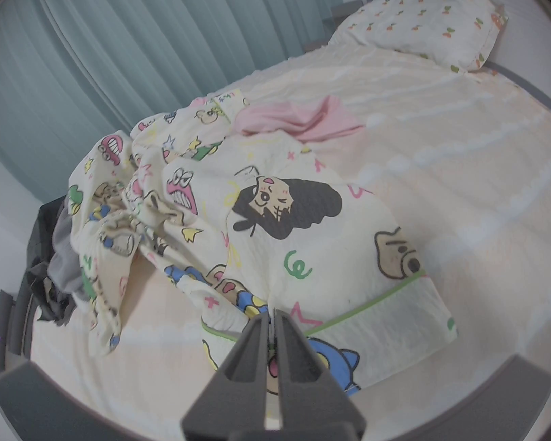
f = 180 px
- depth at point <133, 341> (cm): 11
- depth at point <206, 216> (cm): 12
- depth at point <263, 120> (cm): 16
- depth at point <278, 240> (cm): 10
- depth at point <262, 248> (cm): 10
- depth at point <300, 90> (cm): 29
